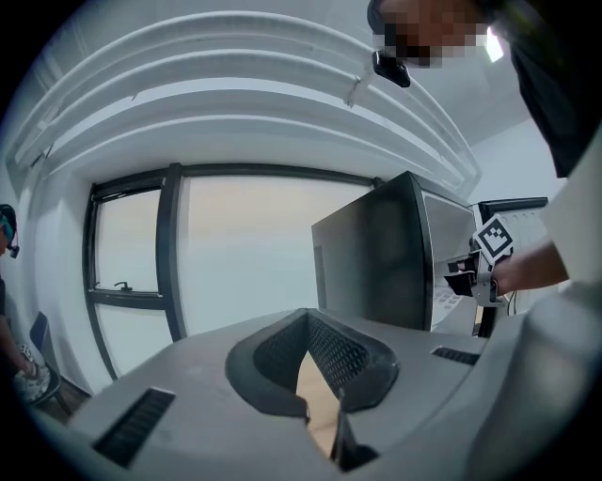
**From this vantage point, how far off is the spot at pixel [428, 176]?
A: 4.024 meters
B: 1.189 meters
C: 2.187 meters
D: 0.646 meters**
B

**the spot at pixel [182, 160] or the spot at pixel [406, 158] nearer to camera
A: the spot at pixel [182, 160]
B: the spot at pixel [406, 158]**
A

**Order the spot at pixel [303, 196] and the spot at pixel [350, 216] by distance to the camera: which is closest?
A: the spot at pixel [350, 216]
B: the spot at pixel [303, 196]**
A

